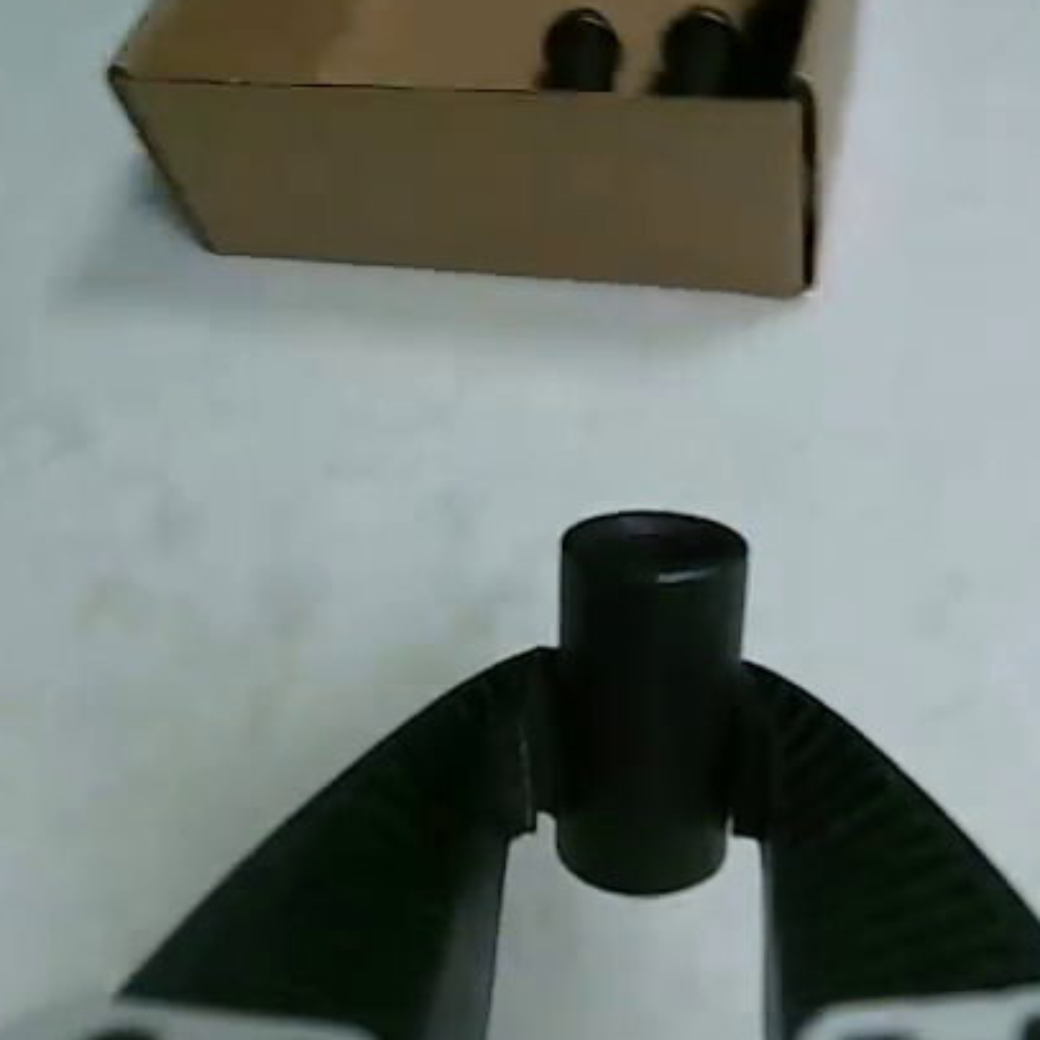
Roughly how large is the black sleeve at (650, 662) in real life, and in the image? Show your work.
Real span ≈ 4.3 cm
Edge pixels: (641, 895), (656, 512)
Span in the image = √((656 − 641)² + (895 − 512)²) = 383 px
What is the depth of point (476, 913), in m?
0.097
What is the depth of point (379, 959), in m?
0.083
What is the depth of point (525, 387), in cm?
25.2
